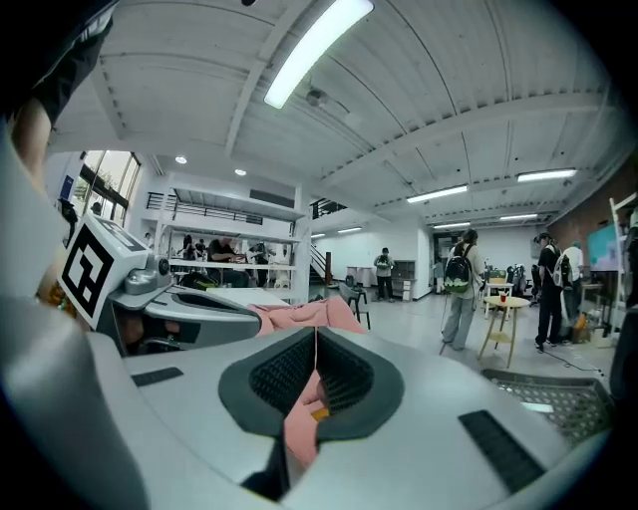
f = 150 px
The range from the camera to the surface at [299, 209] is 2.84 metres.
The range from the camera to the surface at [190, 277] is 1.54 metres.
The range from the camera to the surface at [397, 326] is 2.36 metres.
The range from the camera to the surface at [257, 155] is 2.32 metres.
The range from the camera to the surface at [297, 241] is 2.40 metres.
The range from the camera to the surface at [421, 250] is 4.42 metres.
